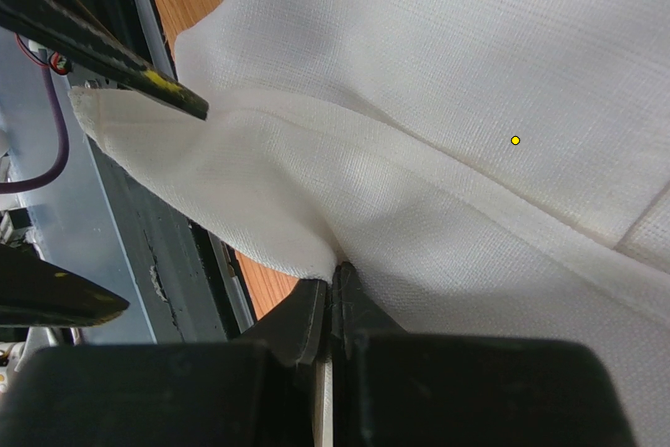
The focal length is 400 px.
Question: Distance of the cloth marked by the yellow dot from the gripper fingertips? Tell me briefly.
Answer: Close to 7.9 cm.

